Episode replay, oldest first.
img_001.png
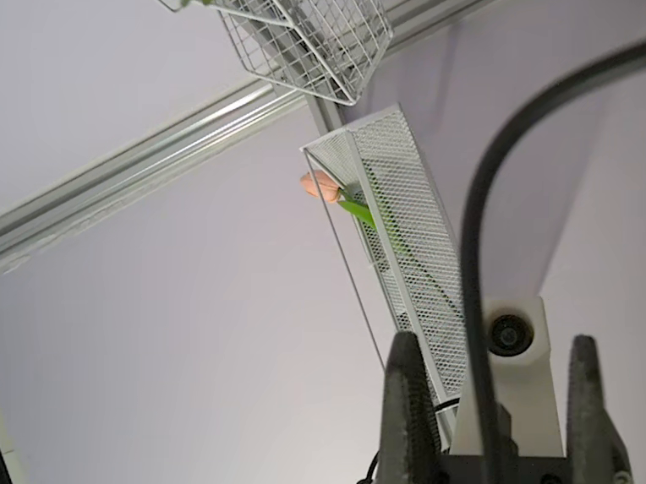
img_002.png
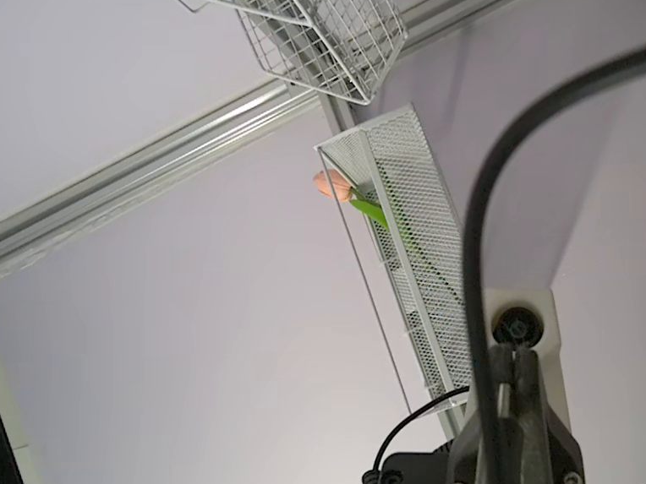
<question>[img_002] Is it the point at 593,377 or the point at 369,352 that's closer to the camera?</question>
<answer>The point at 593,377</answer>
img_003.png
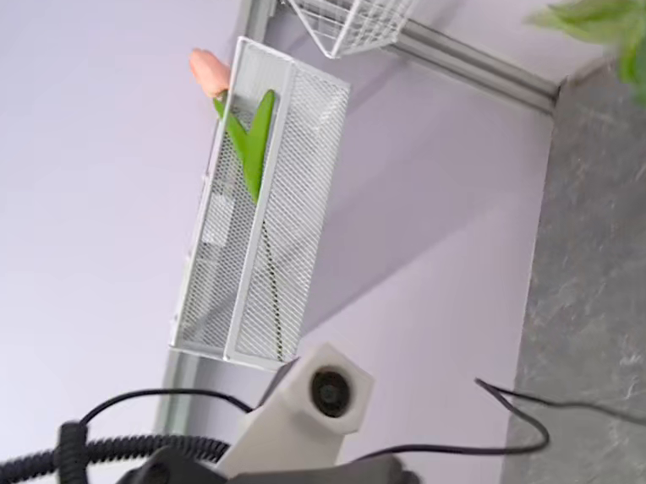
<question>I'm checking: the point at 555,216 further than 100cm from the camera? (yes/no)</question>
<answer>No</answer>
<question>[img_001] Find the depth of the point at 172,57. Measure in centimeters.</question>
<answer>Approx. 67.9cm</answer>
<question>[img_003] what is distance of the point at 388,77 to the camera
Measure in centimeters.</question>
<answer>Approx. 76.1cm</answer>
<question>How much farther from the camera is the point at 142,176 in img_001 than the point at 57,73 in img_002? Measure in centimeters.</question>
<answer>14.2cm</answer>
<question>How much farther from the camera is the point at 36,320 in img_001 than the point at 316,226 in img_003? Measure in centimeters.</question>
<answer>29.8cm</answer>
